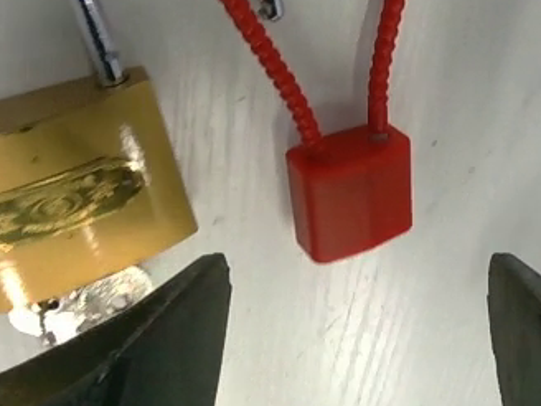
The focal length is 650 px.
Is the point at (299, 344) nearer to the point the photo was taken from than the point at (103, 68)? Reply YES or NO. NO
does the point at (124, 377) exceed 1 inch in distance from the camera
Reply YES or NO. YES
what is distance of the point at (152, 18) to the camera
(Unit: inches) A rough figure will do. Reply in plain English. Measured from the camera, the point at (152, 18) is 6 inches away.
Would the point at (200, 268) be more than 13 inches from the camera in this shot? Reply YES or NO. NO
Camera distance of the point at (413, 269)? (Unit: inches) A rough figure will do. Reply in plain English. Relative to the camera, the point at (413, 269) sits at a depth of 9 inches.
